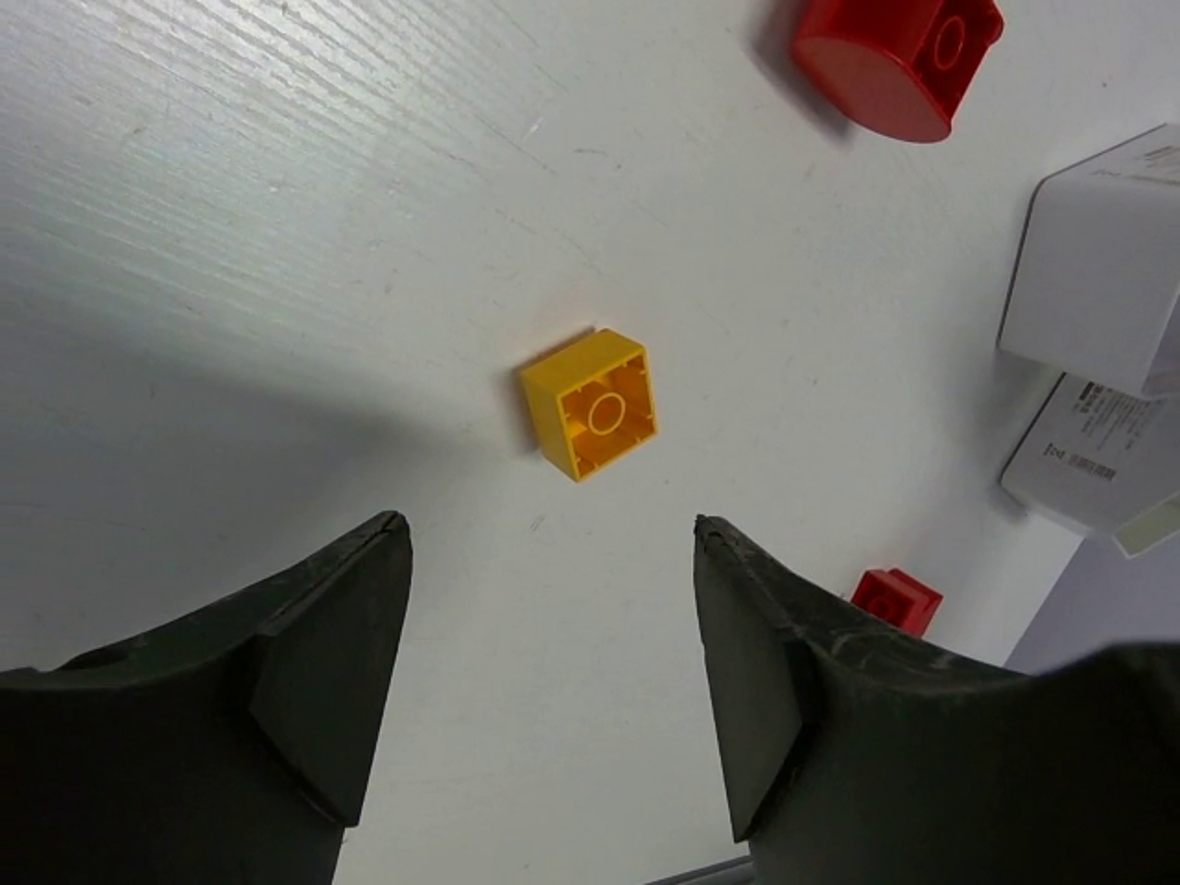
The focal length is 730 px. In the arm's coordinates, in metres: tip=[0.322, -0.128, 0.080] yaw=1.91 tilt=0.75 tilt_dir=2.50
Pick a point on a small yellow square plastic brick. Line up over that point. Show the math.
Small yellow square plastic brick: at (587, 395)
Where the gripper would land: (406, 418)
Error right in the picture ≈ 0.046 m
Error up in the picture ≈ 0.002 m
Picture right, in the arm's axes = (cos(yaw), sin(yaw)) = (cos(1.91), sin(1.91)) = (-0.333, 0.943)
Picture up, in the arm's axes = (-sin(yaw), cos(yaw)) = (-0.943, -0.333)
Move = error right × picture right + error up × picture up = 0.046 × (-0.333, 0.943) + 0.002 × (-0.943, -0.333) = (-0.017, 0.043) m
Target = tip + move = (0.322, -0.128) + (-0.017, 0.043) = (0.305, -0.085) m
Length of the move = √((-0.017)² + 0.043²) = 0.046 m
Already lined up (within 0.02 m)? 0.046 ≥ 0.02, so no
